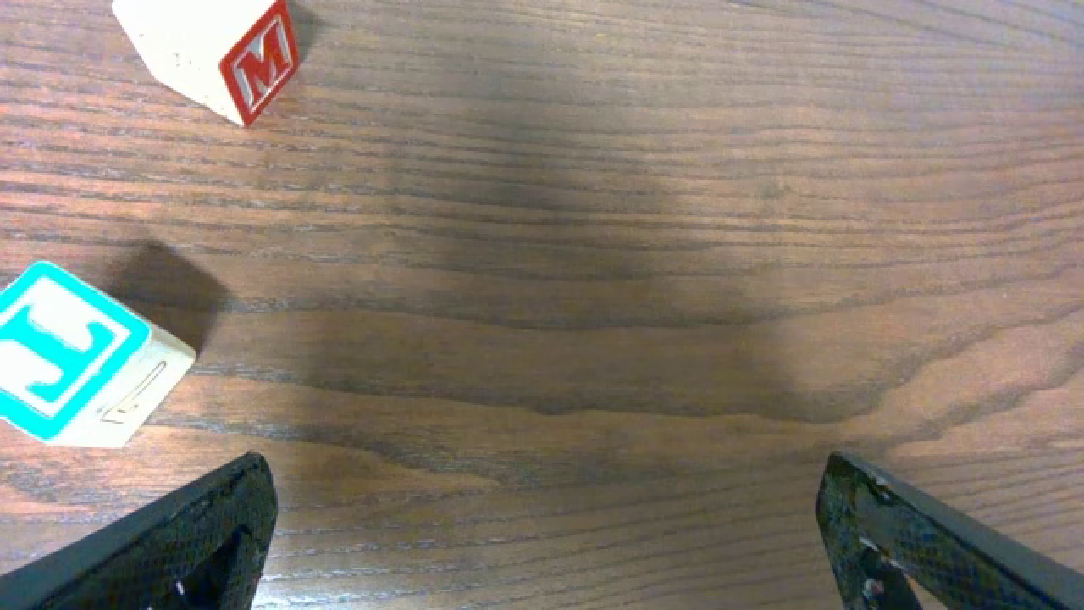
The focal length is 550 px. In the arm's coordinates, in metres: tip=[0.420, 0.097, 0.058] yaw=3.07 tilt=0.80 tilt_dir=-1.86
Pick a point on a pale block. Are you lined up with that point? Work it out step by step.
Pale block: pixel (95, 365)
Where the gripper would land if it went straight down: (485, 502)
Offset right in the picture ≈ -0.090 m
Offset up in the picture ≈ 0.027 m
Picture right, in the arm's axes = (cos(yaw), sin(yaw)) = (cos(3.07), sin(3.07)) = (-0.997, 0.072)
Picture up, in the arm's axes = (-sin(yaw), cos(yaw)) = (-0.072, -0.997)
Move = offset right × picture right + offset up × picture up = -0.090 × (-0.997, 0.072) + 0.027 × (-0.072, -0.997) = (0.088, -0.033) m
New position = tip + move = (0.420, 0.097) + (0.088, -0.033) = (0.508, 0.064) m
Length of the move = √(0.088² + (-0.033)²) = 0.094 m
Lined up (within 0.02 m)? 0.094 ≥ 0.02, so no
